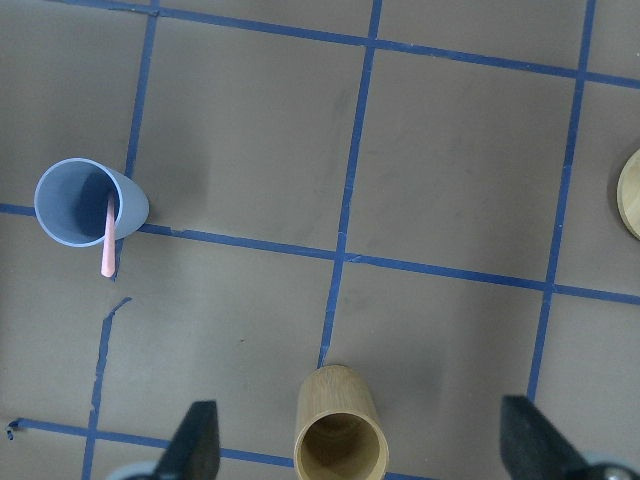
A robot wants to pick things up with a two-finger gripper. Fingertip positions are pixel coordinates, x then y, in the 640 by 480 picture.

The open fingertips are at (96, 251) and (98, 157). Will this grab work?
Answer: Yes

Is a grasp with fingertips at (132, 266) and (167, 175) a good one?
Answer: No

